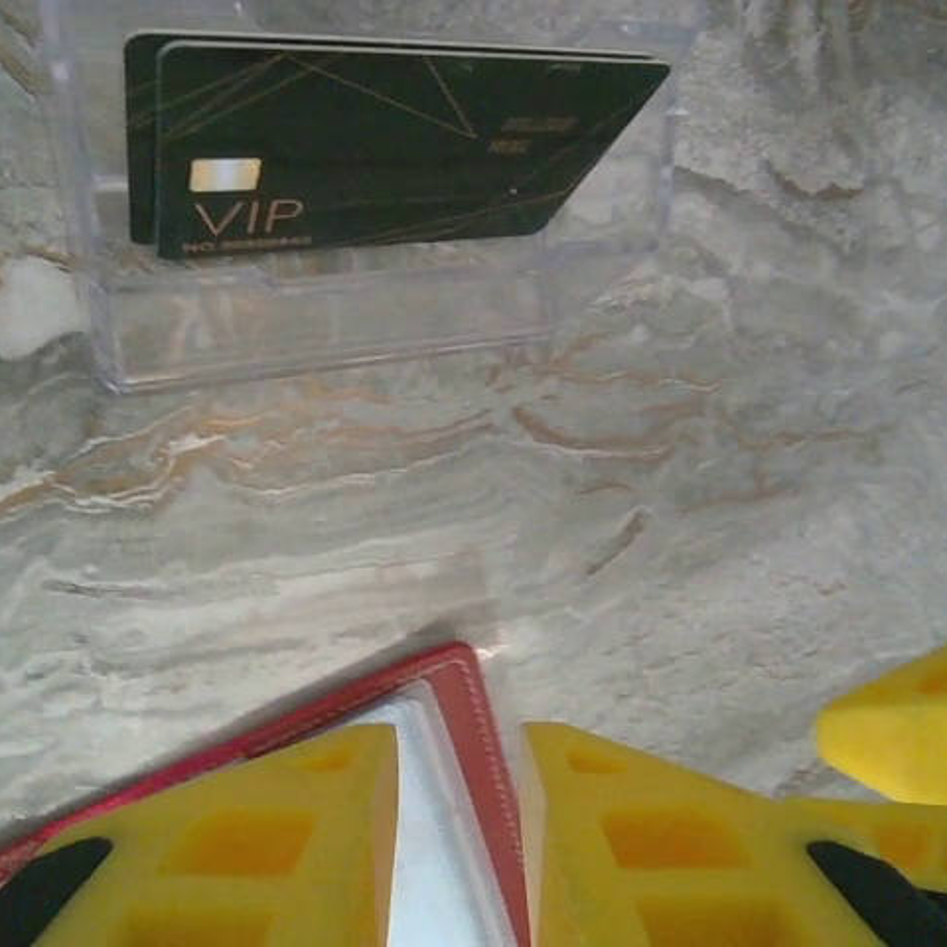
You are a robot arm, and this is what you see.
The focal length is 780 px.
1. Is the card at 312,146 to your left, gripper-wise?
yes
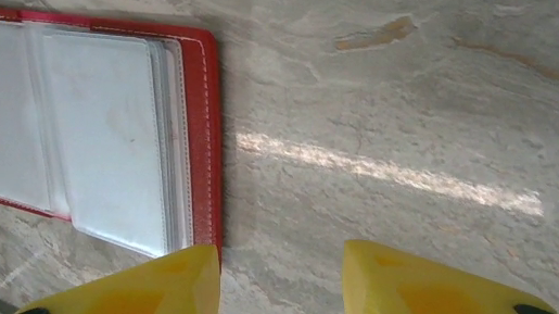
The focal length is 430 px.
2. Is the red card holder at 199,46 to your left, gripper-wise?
yes
